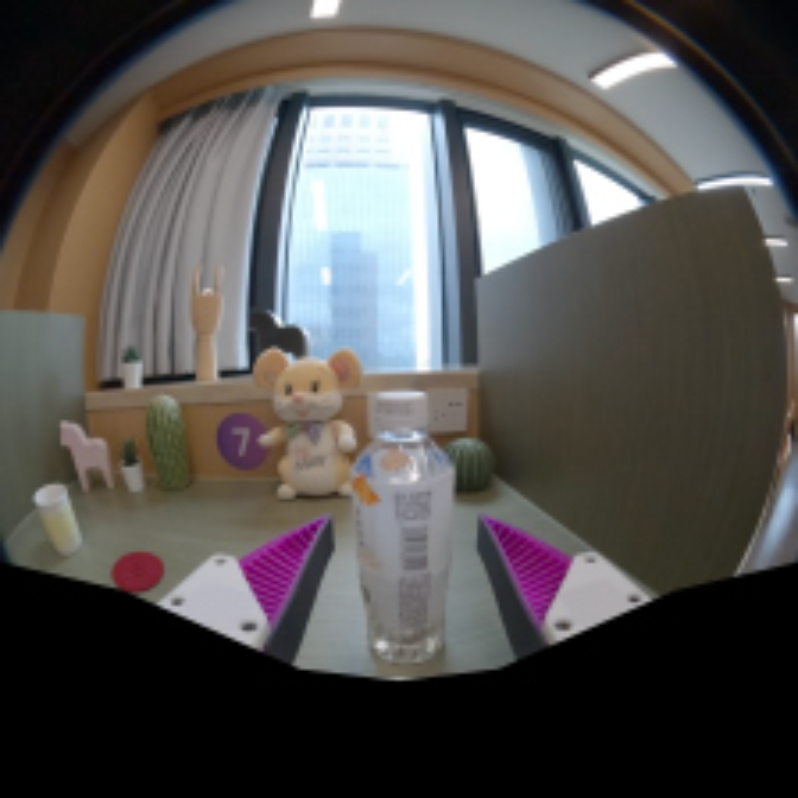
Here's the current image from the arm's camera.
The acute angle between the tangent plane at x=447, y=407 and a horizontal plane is 90°.
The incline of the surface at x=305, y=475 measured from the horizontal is 83°.
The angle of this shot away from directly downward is 82°.
